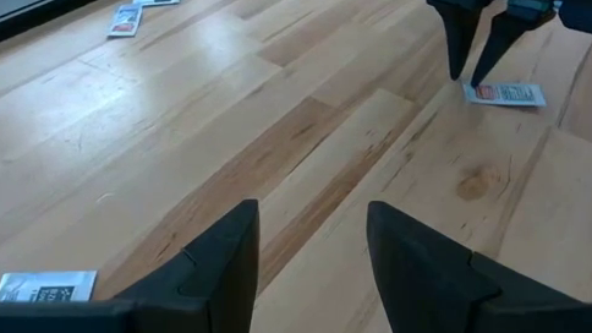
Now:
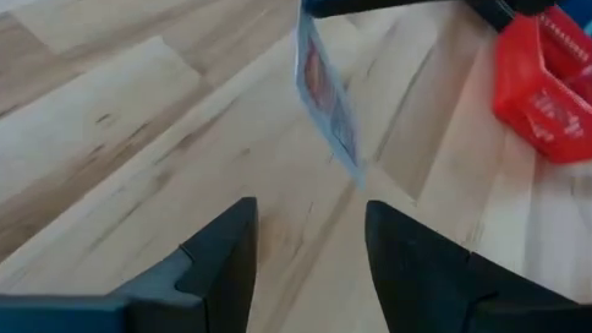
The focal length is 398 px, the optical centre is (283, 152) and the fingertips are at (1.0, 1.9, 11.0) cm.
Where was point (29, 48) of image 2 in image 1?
[323, 109]
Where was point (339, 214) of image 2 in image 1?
[536, 161]
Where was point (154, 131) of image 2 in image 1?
[396, 133]
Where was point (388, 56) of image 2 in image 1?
[547, 60]
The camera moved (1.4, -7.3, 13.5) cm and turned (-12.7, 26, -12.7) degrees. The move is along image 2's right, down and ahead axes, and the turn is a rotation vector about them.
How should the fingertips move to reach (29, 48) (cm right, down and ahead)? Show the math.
Same point in image 1: (323, 109)
Lens distortion: small
Without the rotation = (323, 109) rotated by (12.7, -26, 12.7) degrees = (155, 0)
Disparity in x = 155 − 29 = 126 px
Pixels from centre = 155 − 283 = -128 px
Depth = (focal length × move right − pixels from centre × move ahead) / disparity = (398 × 1.4 − (-128) × 13.5) / 126 = (557.2 − (-1728)) / 126 = 2285.2 / 126 = 18.1 cm
Right of the camera = (x − centre x) × depth / focal length = (29 − 283) × 18.1 / 398 = -11.6 cm
Down from the camera = (y − centre y) × depth / focal length = (48 − 152) × 18.1 / 398 = -4.7 cm
From the fingertips = (right, down, depth) − fingertips = (-11.6, -4.7, 18.1) − (1.0, 1.9, 11.0) = (-12.6, -6.6, 7.1) cm
Would the fingertips close on that exact spot? no
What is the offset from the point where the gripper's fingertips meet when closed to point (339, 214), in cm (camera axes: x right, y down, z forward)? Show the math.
Same point in image 1: (536, 161)
Lens distortion: small
Without the rotation = (536, 161) rotated by (12.7, -26, 12.7) degrees = (332, 106)
Disparity in y = 106 − 214 = -108 px
Pixels from centre = 106 − 152 = -46 px
Depth = (focal length × move down − pixels from centre × move ahead) / disparity = (398 × (-7.3) − (-46) × 13.5) / (-108) = (-2905.4 − (-621)) / (-108) = -2284.4 / (-108) = 21.2 cm
Right of the camera = (x − centre x) × depth / focal length = (339 − 283) × 21.2 / 398 = 3.0 cm
Down from the camera = (y − centre y) × depth / focal length = (214 − 152) × 21.2 / 398 = 3.3 cm
From the fingertips = (right, down, depth) − fingertips = (3.0, 3.3, 21.2) − (1.0, 1.9, 11.0) = (2.0, 1.4, 10.2) cm
Would the fingertips close on that exact spot? no
